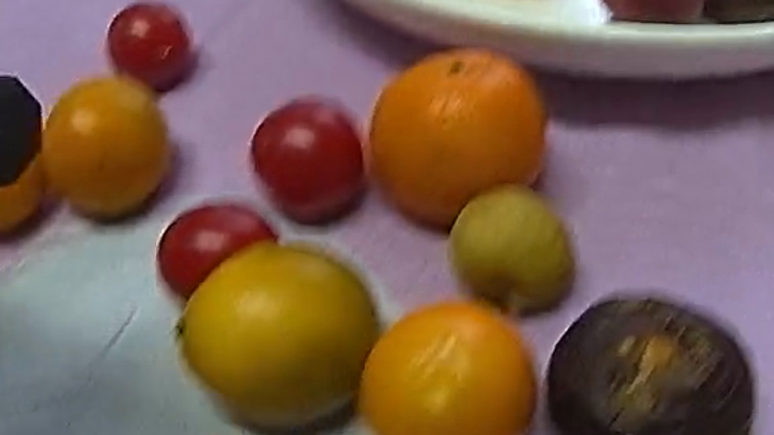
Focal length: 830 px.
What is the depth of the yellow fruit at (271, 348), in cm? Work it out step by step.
Real span ≈ 3.9 cm
Opposite edges: (242, 422), (312, 246)
Span in pixels = √((312 - 242)² + (422 - 246)²) = 189 px
Distance = focal length · real span / span in pixels = 830 · 3.9 / 189 = 17.1 cm
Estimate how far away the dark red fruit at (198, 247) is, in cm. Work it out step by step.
Real span ≈ 2.7 cm
Opposite edges: (160, 273), (254, 210)
Span in pixels = √((254 - 160)² + (273 - 210)²) = 113 px
Distance = focal length · real span / span in pixels = 830 · 2.7 / 113 = 19.8 cm
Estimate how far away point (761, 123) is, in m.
0.240
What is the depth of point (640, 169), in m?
0.229
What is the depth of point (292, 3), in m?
0.295
